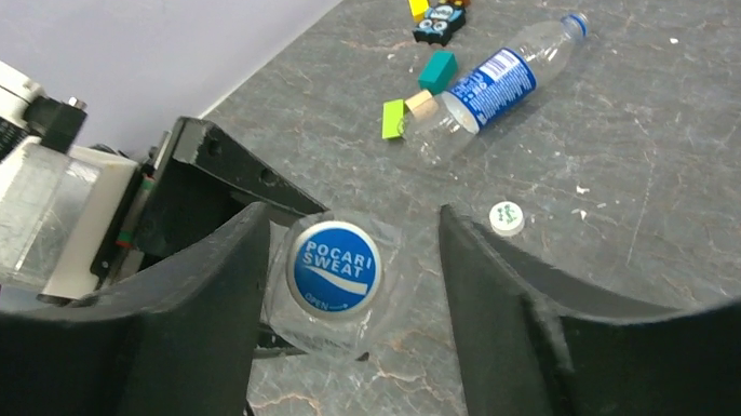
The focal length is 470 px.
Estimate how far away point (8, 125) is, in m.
0.192
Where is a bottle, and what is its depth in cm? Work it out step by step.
Position in the image: (443, 124)
Opposite edges: (412, 147), (585, 21)
Apparent size = √((585 - 412)² + (147 - 21)²) = 214 px
True size ≈ 22.3 cm
Distance from the camera = focal length × true size / apparent size = 470 × 22.3 / 214 = 49.0 cm
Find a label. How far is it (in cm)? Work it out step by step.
Position in the image: (500, 81)
Opposite edges: (466, 107), (525, 63)
Apparent size = √((525 - 466)² + (107 - 63)²) = 74 px
True size ≈ 7.5 cm
Distance from the camera = focal length × true size / apparent size = 470 × 7.5 / 74 = 47.6 cm
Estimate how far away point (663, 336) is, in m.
0.044
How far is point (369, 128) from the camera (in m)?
0.569
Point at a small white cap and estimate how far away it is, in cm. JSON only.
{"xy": [506, 215], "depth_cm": 42.3}
